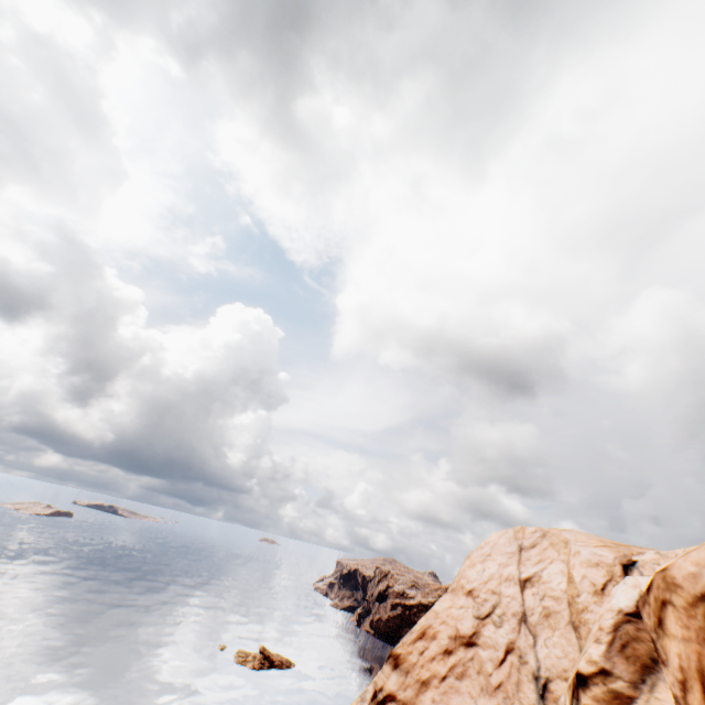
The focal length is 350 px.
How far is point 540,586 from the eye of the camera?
35.8 m

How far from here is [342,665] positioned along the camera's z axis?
66.2 m

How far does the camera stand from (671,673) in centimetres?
1068

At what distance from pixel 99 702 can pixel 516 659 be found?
4515 centimetres

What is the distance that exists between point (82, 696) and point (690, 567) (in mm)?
59286

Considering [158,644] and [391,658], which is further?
[158,644]

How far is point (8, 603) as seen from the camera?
59.2m

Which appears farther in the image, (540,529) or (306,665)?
(306,665)

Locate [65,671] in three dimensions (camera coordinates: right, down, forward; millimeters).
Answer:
(-35488, 39439, 43594)

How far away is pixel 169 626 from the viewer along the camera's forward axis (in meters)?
65.5

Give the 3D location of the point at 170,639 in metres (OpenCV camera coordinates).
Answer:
(-31.03, 48.84, 60.00)

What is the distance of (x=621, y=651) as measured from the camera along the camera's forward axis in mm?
15438

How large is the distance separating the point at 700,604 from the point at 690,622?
65 cm

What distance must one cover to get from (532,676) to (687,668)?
28.2 metres

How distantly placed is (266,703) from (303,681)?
11.2 metres

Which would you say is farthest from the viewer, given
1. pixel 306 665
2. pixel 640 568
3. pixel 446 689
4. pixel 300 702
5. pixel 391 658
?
pixel 306 665

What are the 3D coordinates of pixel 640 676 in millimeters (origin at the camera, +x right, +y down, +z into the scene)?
(11722, 13201, 14344)

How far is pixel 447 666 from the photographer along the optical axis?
3703cm

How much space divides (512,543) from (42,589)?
3422 inches

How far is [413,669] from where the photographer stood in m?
39.2

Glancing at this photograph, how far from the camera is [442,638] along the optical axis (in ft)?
130

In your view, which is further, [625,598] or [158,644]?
[158,644]

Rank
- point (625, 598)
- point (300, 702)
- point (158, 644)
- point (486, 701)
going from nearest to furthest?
point (625, 598) < point (486, 701) < point (300, 702) < point (158, 644)
